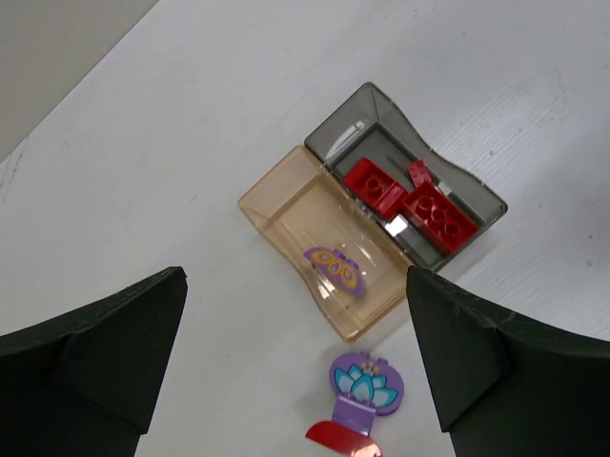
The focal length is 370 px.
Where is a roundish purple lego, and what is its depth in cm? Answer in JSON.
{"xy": [360, 378], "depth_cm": 30.9}
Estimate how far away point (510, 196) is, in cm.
33.2
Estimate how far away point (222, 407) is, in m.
0.377
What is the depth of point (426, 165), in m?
0.358
